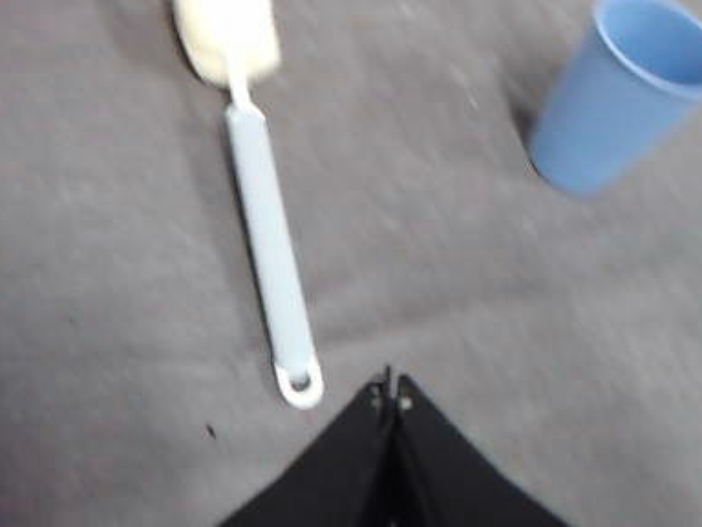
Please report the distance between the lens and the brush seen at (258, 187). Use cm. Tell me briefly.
The depth of the brush seen at (258, 187) is 41.5 centimetres.
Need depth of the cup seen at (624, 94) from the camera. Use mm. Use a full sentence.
Along the camera's viewing axis, the cup seen at (624, 94) is 436 millimetres out.
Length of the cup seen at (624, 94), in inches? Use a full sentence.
The longest measurement of the cup seen at (624, 94) is around 4.9 inches.
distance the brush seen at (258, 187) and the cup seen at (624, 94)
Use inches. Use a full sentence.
The Euclidean distance from the brush seen at (258, 187) to the cup seen at (624, 94) measures 7.7 inches.
